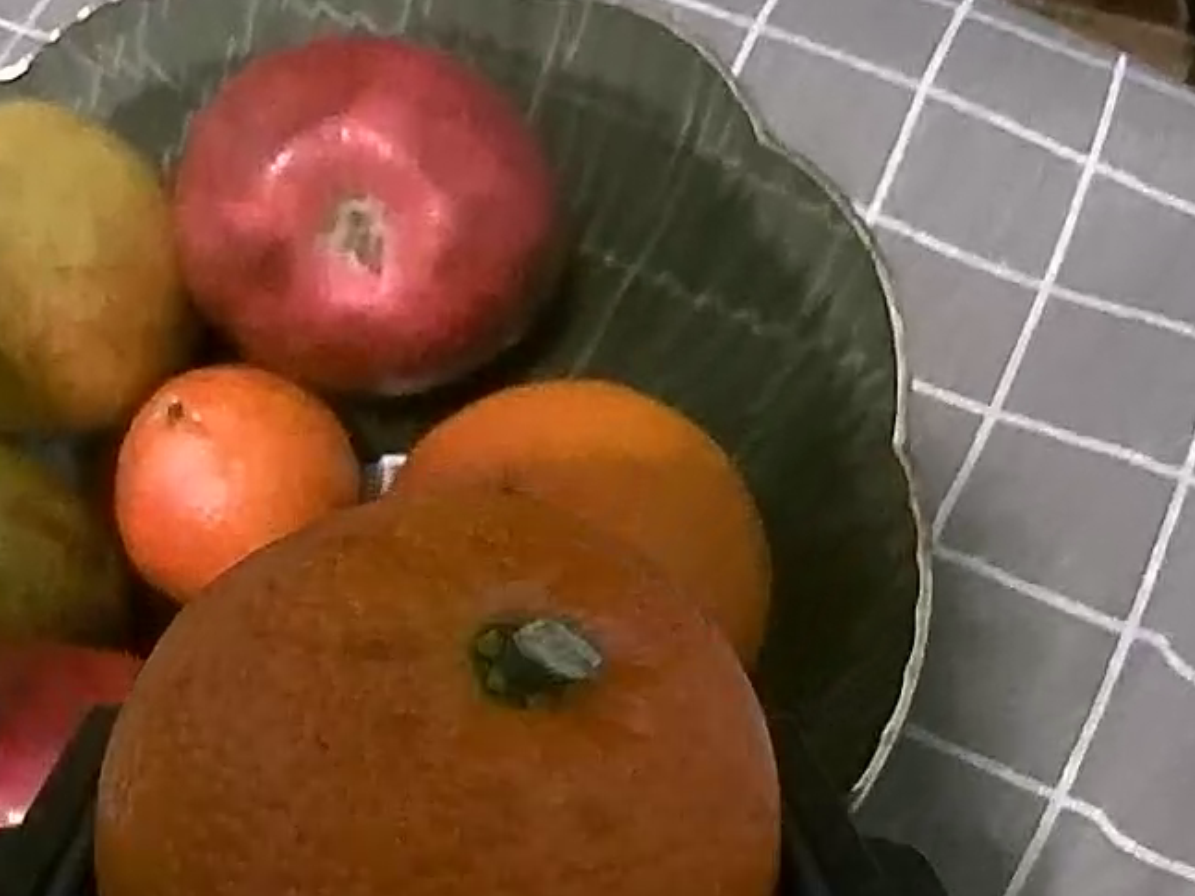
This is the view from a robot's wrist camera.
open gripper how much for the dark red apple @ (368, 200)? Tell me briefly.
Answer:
I'd say 6.6 cm.
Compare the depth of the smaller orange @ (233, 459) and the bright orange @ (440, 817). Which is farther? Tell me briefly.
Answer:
The smaller orange.
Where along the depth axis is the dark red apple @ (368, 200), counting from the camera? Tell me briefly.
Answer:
Its depth is about 18.4 cm.
